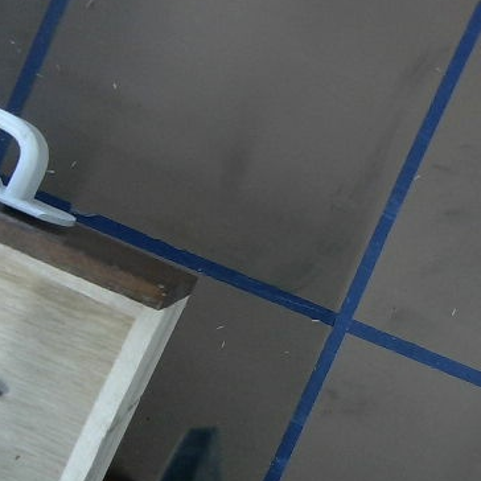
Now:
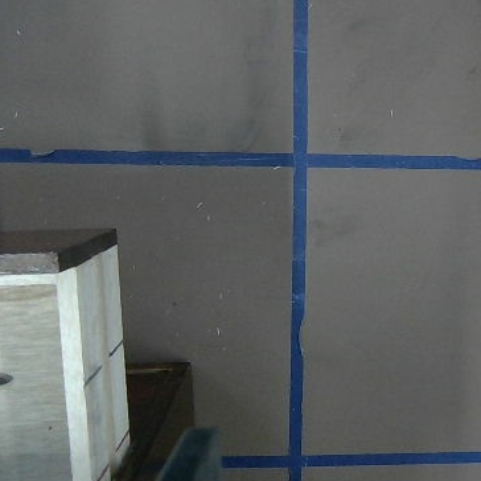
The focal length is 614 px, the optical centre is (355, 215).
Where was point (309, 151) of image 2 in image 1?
[355, 317]
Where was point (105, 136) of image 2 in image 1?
[153, 221]
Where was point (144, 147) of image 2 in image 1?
[189, 247]
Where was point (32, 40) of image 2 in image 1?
[124, 98]
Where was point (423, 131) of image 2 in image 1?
[477, 342]
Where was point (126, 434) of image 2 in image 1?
out of view
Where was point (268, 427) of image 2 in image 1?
out of view
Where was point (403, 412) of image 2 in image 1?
out of view
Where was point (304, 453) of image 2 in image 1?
out of view
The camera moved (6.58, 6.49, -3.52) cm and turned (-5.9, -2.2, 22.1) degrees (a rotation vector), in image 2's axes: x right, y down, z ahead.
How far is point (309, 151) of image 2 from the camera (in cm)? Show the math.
In image 1: (355, 317)
Lens distortion: small
Corrected for the turn = (355, 317) rotated by (5.9, 2.2, -22.1) degrees = (404, 243)
Parallax in x = 404 − 309 = 95 px
Pixels from centre = 404 − 355 = 49 px
Depth = (focal length × move right − pixels from centre × move ahead) ÷ parallax = (614 × 6.58 − 49 × (-3.52)) ÷ 95 = (4040.12 − (-172.48)) ÷ 95 = 4212.6 ÷ 95 = 44.3 cm
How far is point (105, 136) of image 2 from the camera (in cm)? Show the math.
In image 1: (153, 221)
Lens distortion: small
Corrected for the turn = (153, 221) rotated by (5.9, 2.2, -22.1) degrees = (184, 230)
Parallax in y = 230 − 136 = 94 px
Pixels from centre = 230 − 215 = 15 px
Depth = (focal length × move down − pixels from centre × move ahead) ÷ parallax = (614 × 6.49 − 15 × (-3.52)) ÷ 94 = (3984.86 − (-52.8)) ÷ 94 = 4037.66 ÷ 94 = 43.0 cm
